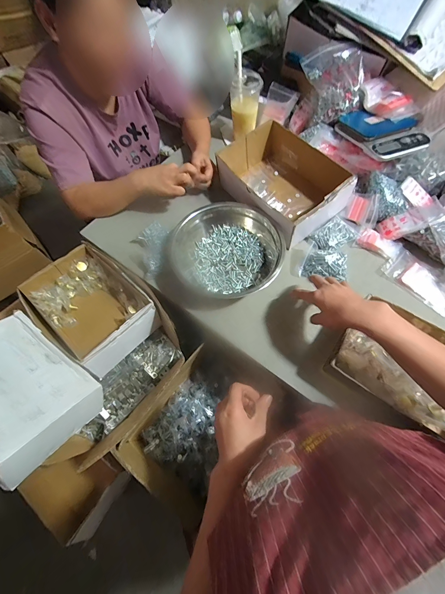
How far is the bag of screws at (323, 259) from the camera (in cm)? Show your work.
Edge pixels: (300, 269), (347, 269)
Actual span ≈ 10.9 cm
Apparent span = 347 - 300 = 47 px
Focal length ≈ 270 px
Depth = focal length * actual span / apparent span = 270 * 10.9 / 47 = 62.6 cm
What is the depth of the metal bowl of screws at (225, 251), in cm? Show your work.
Edge pixels: (166, 249), (286, 249)
Actual span ≈ 28.6 cm
Apparent span = 286 - 166 = 120 px
Depth = focal length * actual span / apparent span = 270 * 28.6 / 120 = 64.3 cm
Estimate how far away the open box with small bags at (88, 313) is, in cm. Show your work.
Edge pixels: (49, 264), (129, 353)
Actual span ≈ 29.6 cm
Apparent span = sqrt((129 - 49)^2 + (353 - 264)^2) = 120 px
Depth = focal length * actual span / apparent span = 270 * 29.6 / 120 = 66.6 cm
